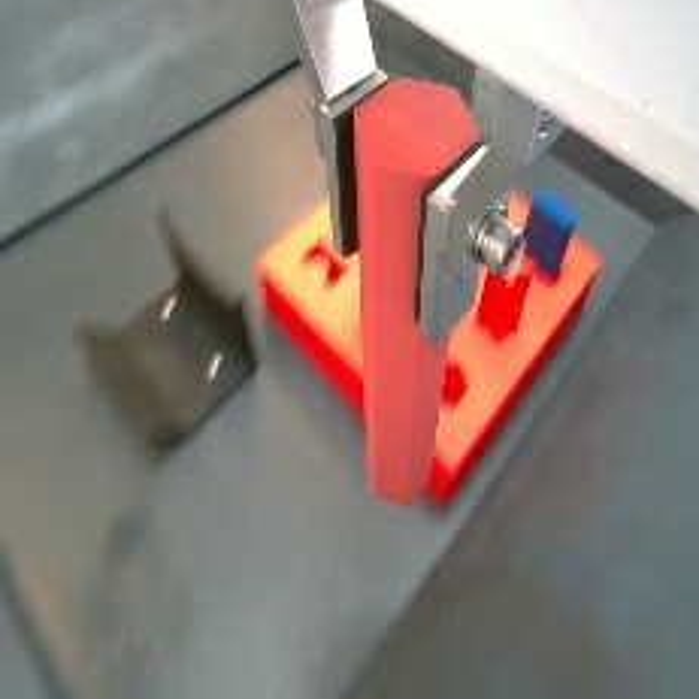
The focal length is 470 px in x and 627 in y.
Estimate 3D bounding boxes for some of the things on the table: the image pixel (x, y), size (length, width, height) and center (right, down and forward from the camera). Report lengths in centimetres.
black metal bracket: [173, 364]; [11.9, 10.6, 4.9]; [-16.3, -0.1, 43.1] cm

